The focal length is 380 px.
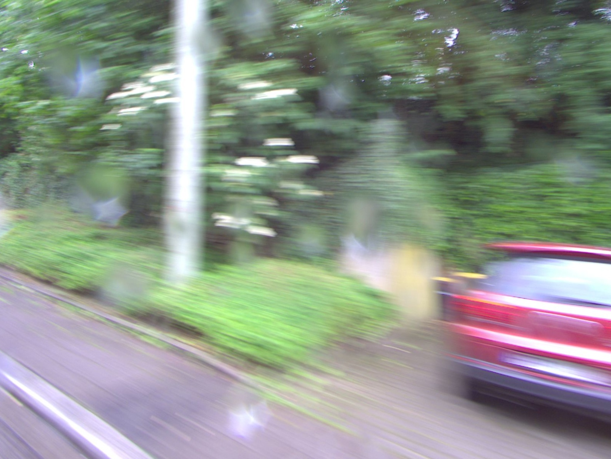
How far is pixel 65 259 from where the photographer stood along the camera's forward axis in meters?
5.70

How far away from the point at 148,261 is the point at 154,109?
6.46 feet

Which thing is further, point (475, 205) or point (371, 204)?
point (475, 205)

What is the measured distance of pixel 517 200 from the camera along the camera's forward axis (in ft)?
25.9

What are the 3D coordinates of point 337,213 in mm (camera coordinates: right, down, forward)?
(573, -263, 6602)

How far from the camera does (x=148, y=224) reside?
9597mm

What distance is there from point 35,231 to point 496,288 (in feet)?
26.6

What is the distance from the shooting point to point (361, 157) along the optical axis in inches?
256

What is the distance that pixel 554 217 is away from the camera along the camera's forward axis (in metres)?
7.33

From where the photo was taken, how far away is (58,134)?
723cm

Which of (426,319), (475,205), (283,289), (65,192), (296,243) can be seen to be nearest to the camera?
(283,289)

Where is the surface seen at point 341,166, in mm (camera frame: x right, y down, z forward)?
(647, -1072, 6701)

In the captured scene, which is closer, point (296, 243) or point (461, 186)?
point (296, 243)

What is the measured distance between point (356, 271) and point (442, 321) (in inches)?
129

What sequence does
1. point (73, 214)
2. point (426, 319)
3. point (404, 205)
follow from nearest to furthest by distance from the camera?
point (404, 205)
point (426, 319)
point (73, 214)

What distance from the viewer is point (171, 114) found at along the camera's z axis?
16.4 feet

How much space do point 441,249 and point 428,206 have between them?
138 cm

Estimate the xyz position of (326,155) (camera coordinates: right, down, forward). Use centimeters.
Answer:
(38, -125, 670)

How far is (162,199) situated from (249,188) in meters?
1.31

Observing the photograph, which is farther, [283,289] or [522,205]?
[522,205]

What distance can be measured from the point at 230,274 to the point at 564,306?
3.65m

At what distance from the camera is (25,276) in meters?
6.31

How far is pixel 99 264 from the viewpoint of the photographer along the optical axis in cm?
519
